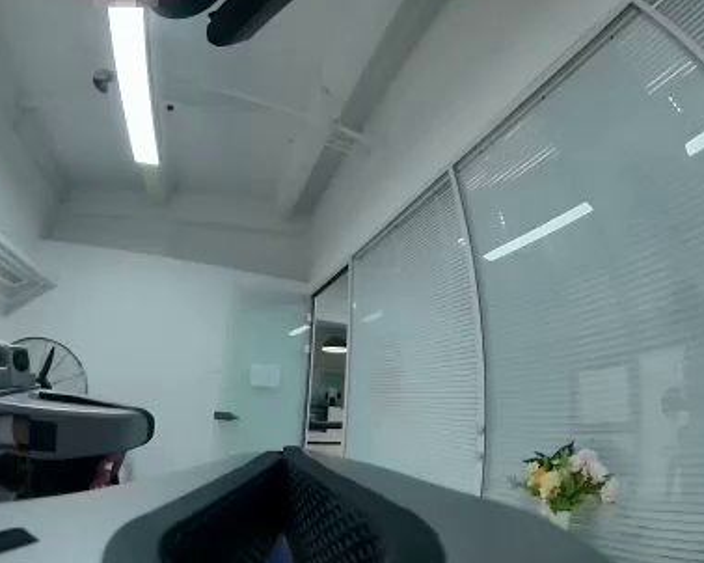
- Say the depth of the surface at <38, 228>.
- 1.86 m
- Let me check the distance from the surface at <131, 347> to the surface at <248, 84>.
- 2.60 m
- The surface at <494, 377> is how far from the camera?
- 1.01 m
